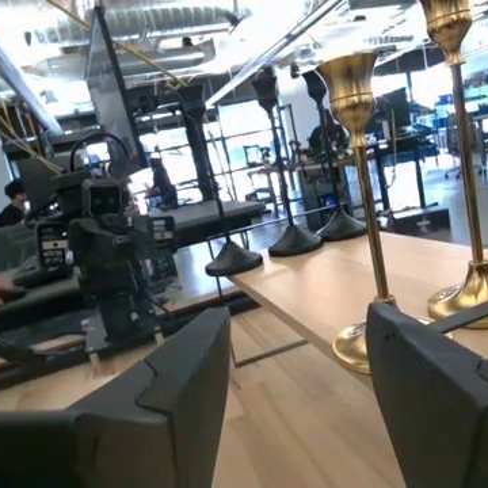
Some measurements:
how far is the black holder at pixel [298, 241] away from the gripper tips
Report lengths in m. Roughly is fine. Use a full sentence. From the fingertips, the distance to the black holder at pixel [298, 241] comes to 0.41 m.
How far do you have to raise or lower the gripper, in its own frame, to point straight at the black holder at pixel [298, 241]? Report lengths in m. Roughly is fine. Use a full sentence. The gripper's vertical error to the black holder at pixel [298, 241], expressed in its own frame, is 0.12 m down.
